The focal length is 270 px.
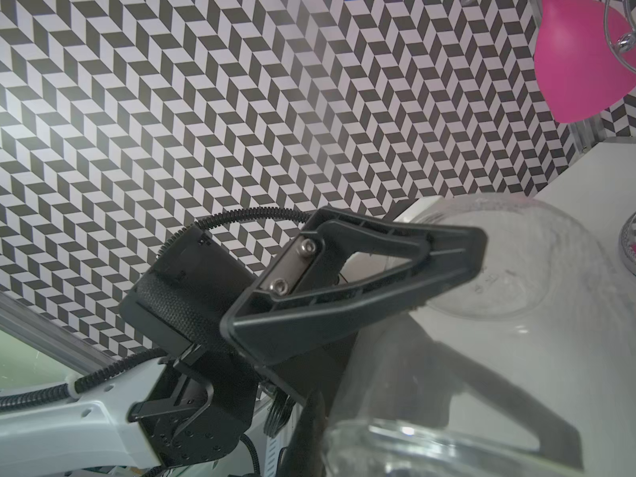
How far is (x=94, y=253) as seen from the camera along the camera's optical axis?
0.48 m

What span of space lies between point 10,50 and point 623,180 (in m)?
0.89

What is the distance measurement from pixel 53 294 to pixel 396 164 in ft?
2.23

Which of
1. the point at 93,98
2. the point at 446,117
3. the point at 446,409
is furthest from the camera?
the point at 446,117

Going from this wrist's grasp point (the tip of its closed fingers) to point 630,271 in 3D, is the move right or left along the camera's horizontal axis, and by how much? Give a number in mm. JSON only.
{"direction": "right", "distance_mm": 365}

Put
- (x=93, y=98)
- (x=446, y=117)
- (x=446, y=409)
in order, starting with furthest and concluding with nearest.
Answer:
(x=446, y=117), (x=93, y=98), (x=446, y=409)

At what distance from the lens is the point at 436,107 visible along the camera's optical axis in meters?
0.47

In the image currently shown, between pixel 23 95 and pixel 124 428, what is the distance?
1.498 ft

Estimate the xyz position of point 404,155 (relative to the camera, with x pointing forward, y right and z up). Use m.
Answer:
(0.502, 0.163, 0.145)

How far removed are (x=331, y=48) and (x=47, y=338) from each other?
2.314 ft

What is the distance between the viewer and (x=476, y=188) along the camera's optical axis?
54.7 cm

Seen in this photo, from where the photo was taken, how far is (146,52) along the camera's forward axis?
15.29 inches

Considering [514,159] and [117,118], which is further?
[514,159]

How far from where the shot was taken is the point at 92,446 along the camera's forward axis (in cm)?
20.2

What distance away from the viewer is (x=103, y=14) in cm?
36.7

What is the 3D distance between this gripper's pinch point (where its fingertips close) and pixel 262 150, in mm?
427

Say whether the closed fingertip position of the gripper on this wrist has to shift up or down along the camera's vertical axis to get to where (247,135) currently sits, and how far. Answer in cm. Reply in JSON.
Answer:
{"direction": "up", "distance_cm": 21.1}

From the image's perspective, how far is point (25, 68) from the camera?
375 millimetres

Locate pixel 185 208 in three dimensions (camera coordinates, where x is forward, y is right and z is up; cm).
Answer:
(47.7, -23.3, 4.9)

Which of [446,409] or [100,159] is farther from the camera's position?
[100,159]

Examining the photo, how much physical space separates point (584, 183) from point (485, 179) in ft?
0.49

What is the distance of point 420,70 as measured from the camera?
1.477ft

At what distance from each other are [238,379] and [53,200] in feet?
1.57

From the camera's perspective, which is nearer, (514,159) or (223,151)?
(223,151)

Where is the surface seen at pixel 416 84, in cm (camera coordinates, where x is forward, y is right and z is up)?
(45.8, 16.9, 24.3)

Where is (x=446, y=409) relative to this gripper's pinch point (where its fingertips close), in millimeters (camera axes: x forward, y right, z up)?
(8, 43, -8)

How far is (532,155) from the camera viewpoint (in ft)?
1.74
